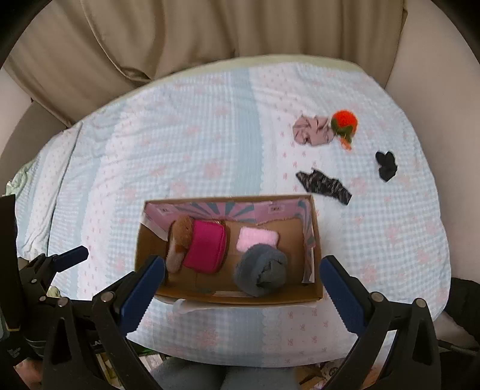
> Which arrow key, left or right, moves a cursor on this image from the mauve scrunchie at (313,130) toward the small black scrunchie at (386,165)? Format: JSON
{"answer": "right"}
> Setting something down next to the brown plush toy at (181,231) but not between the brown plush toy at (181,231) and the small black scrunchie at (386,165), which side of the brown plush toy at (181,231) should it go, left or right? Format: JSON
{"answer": "left"}
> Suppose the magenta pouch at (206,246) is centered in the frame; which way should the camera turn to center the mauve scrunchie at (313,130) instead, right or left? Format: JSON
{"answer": "right"}
